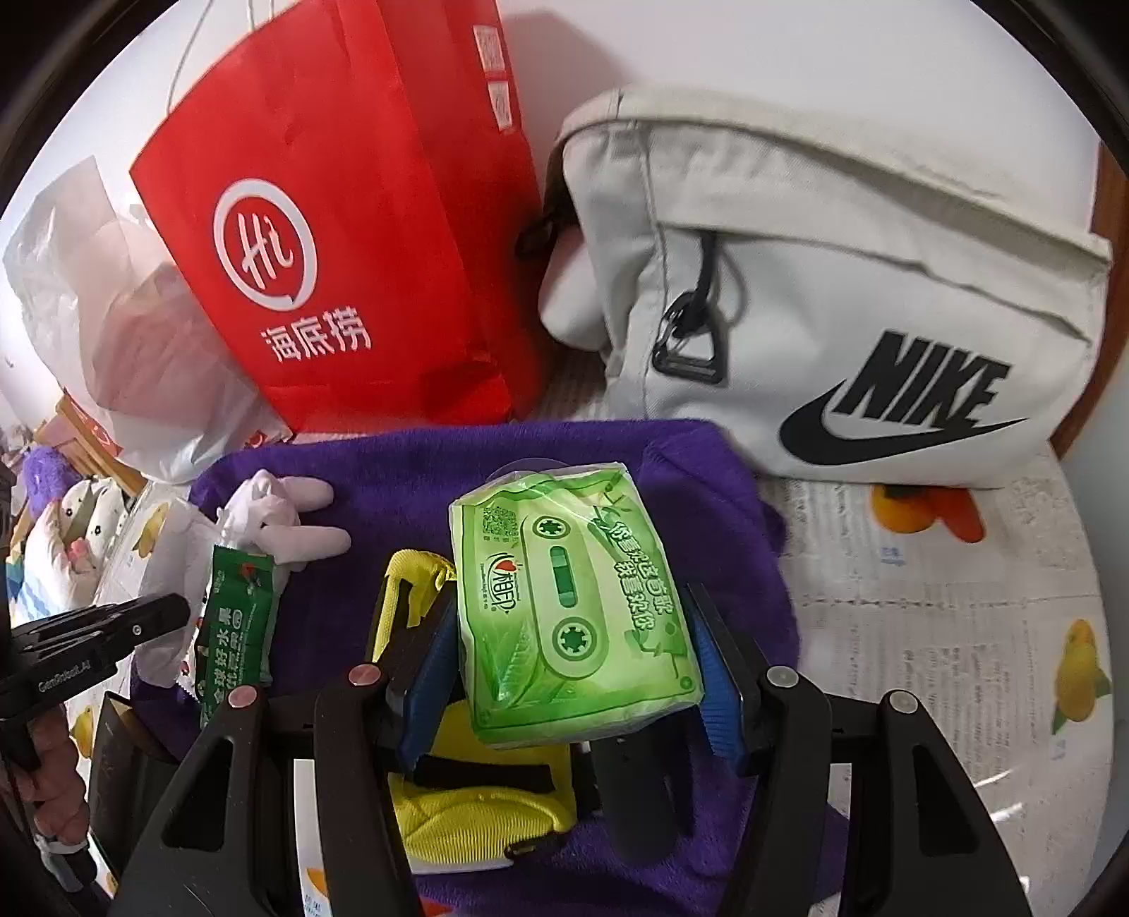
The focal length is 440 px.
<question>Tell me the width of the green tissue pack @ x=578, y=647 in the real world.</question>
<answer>5.2cm</answer>
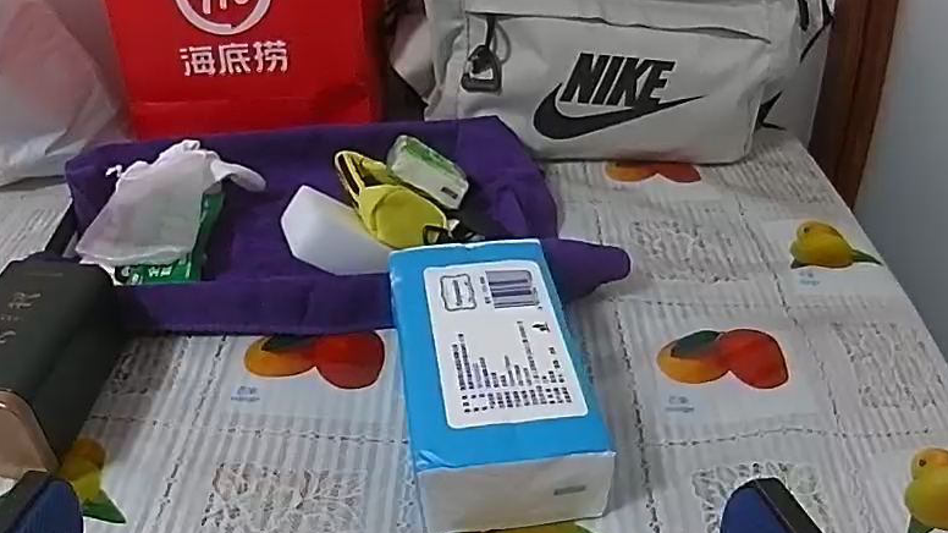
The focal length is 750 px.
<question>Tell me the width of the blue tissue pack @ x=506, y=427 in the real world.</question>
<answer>8.5cm</answer>
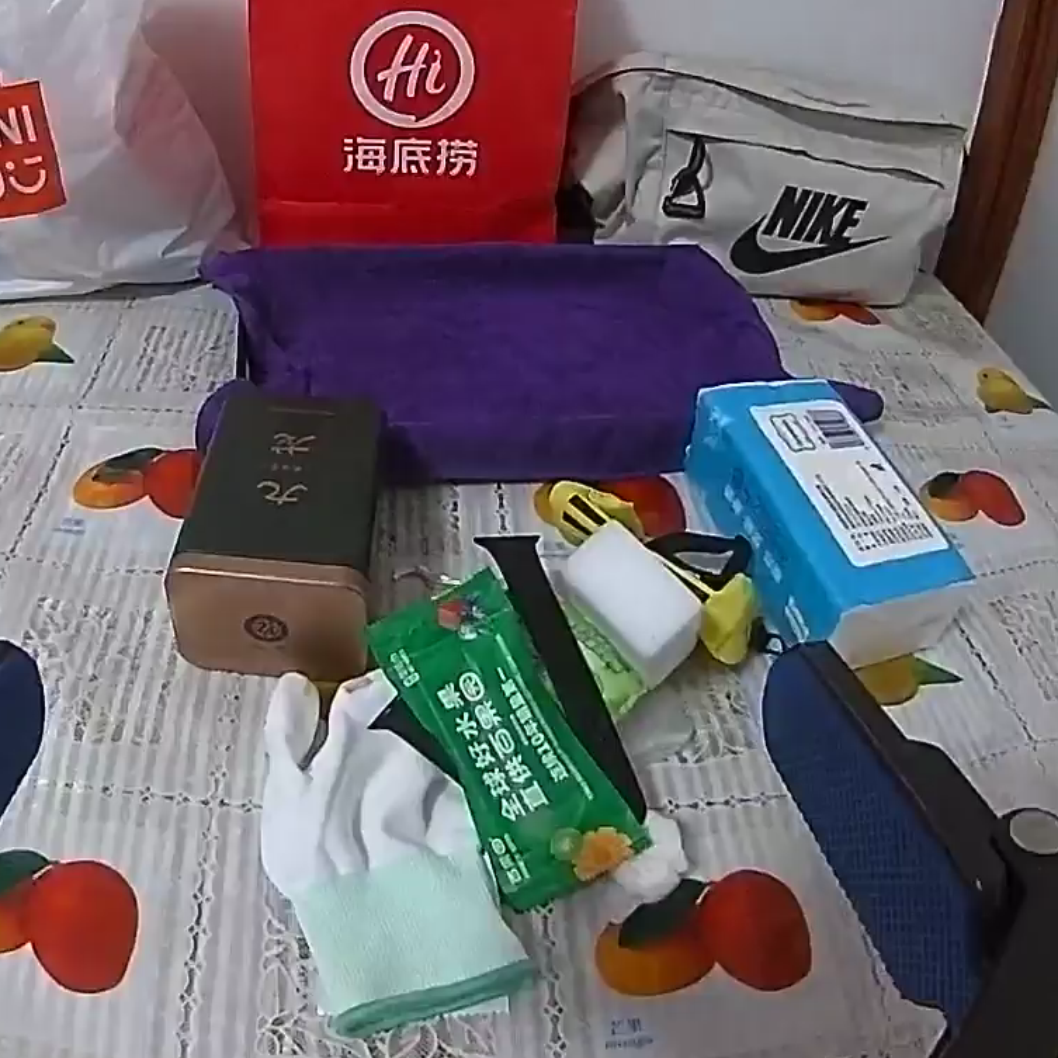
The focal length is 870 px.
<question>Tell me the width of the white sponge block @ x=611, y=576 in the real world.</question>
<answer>3.2cm</answer>
